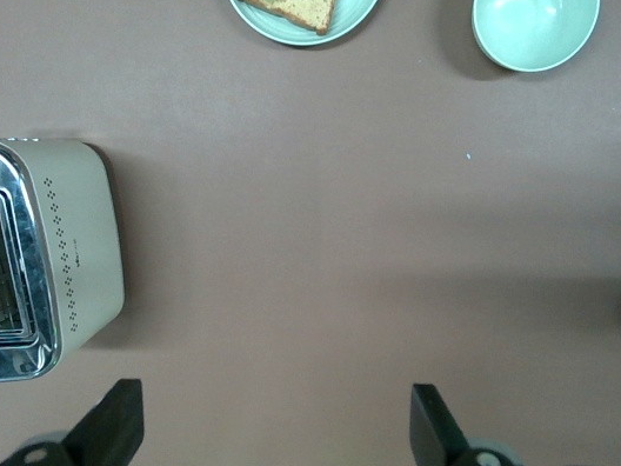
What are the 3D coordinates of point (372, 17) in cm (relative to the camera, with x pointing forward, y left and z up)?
(55.6, -7.5, 26.3)

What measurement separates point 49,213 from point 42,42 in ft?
0.850

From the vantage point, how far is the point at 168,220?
24.10 inches

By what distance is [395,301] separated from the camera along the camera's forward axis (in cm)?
62.4

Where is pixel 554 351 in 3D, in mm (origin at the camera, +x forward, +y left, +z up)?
(630, -338, -164)

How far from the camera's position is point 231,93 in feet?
1.897

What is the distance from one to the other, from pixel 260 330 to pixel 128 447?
0.502 meters

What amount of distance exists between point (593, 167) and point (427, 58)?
25.4 cm

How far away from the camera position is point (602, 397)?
25.18 inches

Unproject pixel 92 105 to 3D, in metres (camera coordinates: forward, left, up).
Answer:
(0.587, 0.284, 0.166)

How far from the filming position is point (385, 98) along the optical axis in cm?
57.4

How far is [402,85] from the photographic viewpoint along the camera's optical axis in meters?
0.570

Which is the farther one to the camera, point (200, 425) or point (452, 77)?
point (200, 425)

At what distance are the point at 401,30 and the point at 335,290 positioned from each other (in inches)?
13.44

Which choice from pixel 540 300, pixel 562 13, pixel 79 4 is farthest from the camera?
pixel 540 300

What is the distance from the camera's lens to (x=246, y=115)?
58.3 centimetres

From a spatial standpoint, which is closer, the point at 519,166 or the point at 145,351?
the point at 519,166

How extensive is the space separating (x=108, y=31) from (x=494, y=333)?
0.644 m

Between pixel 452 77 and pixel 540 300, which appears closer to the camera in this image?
pixel 452 77

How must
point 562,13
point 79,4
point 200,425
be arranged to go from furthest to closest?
point 200,425 > point 79,4 > point 562,13

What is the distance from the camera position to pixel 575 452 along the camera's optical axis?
657mm

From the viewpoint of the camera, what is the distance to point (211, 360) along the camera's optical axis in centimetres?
64.9

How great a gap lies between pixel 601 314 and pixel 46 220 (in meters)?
0.693
